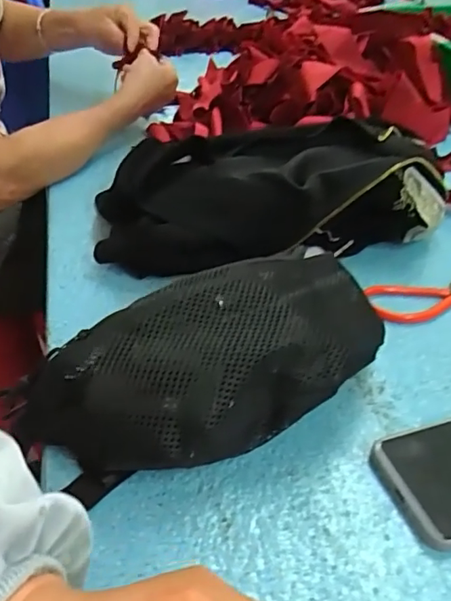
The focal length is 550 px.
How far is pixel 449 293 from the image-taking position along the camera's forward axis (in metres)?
0.51

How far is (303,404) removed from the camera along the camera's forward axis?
1.126ft

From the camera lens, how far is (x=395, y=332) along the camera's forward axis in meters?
0.47

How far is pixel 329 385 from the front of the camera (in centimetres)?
34.3

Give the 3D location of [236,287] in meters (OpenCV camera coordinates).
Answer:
(0.007, -0.009, 0.369)

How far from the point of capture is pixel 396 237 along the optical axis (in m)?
0.56

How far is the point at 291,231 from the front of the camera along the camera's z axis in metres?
0.51

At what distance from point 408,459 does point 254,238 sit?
237mm

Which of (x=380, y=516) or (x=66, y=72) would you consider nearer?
(x=380, y=516)

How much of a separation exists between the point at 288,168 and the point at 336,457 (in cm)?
26.7

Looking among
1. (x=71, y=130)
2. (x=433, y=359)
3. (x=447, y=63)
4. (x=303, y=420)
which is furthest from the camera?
(x=447, y=63)

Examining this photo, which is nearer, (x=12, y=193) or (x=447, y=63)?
(x=12, y=193)

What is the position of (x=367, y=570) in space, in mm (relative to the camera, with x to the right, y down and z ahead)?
(81, 156, 318)

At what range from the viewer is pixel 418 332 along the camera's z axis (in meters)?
0.48

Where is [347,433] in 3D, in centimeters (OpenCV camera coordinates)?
(8.6, 9.4, 39.1)

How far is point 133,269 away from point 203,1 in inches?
46.45

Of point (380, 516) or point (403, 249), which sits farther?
point (403, 249)

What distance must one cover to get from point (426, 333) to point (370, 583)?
0.750 feet

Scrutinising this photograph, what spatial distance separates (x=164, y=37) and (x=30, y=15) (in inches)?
10.00

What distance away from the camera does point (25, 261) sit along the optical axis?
2.503 feet

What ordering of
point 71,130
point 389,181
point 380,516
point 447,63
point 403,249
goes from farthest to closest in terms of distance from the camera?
point 447,63, point 71,130, point 403,249, point 389,181, point 380,516

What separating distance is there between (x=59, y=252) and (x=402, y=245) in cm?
34.9

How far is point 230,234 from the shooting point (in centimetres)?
50.6
